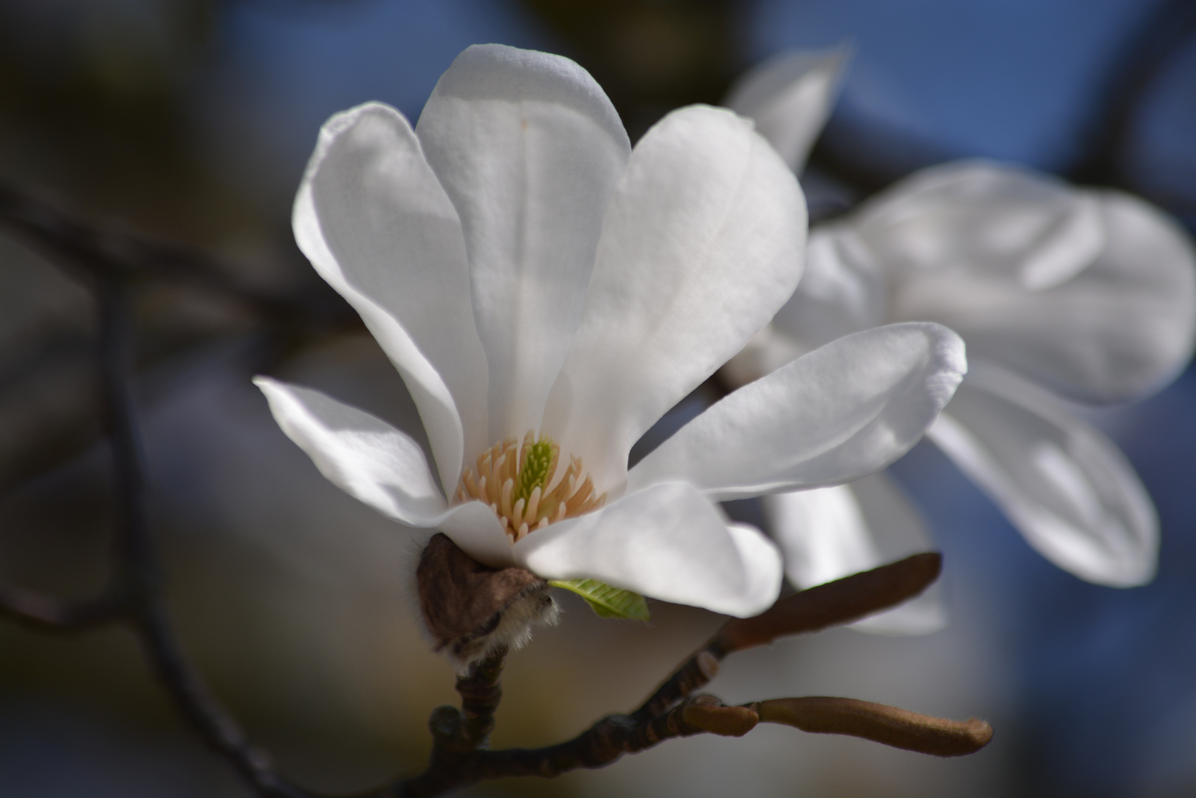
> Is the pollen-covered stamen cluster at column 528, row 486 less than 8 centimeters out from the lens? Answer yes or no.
No
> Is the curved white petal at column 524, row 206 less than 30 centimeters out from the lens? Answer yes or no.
Yes
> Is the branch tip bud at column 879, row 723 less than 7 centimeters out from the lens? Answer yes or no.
No
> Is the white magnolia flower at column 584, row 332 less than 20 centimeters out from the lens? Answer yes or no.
Yes
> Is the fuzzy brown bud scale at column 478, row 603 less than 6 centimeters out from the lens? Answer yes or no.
No
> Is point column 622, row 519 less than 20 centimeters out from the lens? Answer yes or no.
Yes
